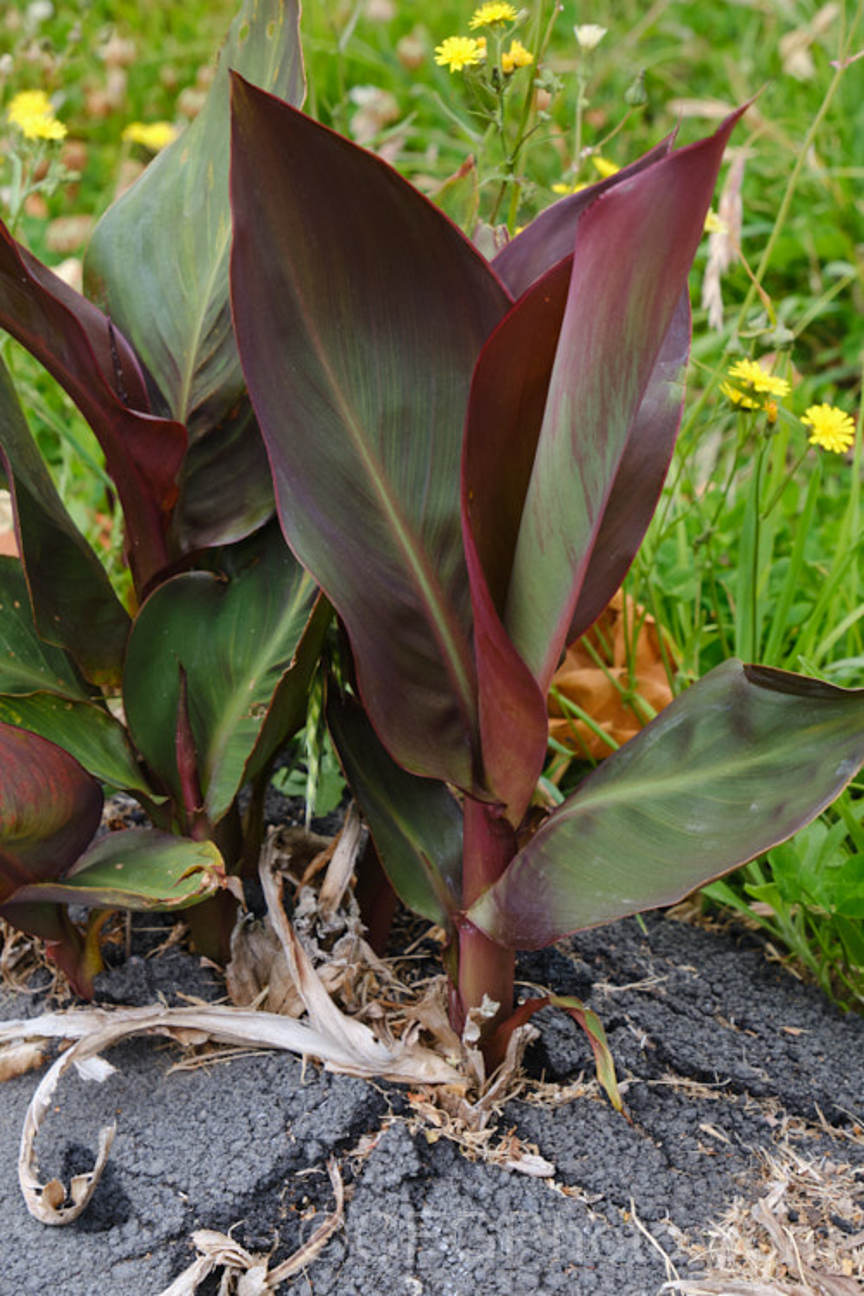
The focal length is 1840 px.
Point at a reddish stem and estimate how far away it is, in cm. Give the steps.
Pixel: (476, 944)
Edges: (479, 802), (489, 1068)
Size in pixels = √((489 − 479)² + (1068 − 802)²) = 266 px
Real size ≈ 12.6 cm
Depth = focal length × real size ÷ size in pixels = 1840 × 12.6 ÷ 266 = 87.2 cm
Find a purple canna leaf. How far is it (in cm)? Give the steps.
Pixel: (367, 410)
Edges: (299, 114), (439, 778)
Size in pixels = √((439 − 299)² + (778 − 114)²) = 679 px
Real size ≈ 29.5 cm
Depth = focal length × real size ÷ size in pixels = 1840 × 29.5 ÷ 679 = 79.9 cm
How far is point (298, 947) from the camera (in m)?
0.919
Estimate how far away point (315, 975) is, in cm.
91.1
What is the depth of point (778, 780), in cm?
79.7
